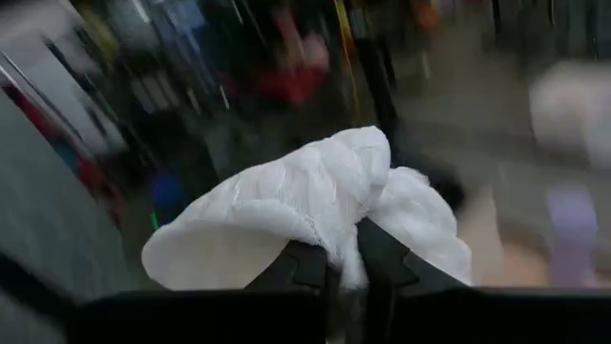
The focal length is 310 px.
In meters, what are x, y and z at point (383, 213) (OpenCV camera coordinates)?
(0.027, 0.014, 0.109)

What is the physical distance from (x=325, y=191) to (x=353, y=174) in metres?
0.011

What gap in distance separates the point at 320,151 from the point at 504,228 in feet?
2.196

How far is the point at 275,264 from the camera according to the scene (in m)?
0.068

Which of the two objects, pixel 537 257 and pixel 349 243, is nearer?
pixel 349 243

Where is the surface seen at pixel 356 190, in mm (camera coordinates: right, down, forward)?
(15, 5, 94)

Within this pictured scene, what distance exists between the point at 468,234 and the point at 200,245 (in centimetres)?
51.2

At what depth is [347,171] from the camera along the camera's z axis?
9.8cm

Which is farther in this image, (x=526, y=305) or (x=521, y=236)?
(x=521, y=236)

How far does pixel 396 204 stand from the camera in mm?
111

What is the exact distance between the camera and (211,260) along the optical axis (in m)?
0.107

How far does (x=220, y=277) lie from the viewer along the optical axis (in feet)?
0.355

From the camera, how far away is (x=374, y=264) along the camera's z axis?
0.229 ft

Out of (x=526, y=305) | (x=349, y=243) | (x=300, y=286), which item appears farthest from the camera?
(x=349, y=243)

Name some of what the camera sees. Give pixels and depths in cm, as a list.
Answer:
- white garment [355, 212]: 9.4 cm

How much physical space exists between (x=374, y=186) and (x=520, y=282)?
23.20 inches

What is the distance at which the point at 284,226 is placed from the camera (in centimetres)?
8.5

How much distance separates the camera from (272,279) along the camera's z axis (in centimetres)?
6.1
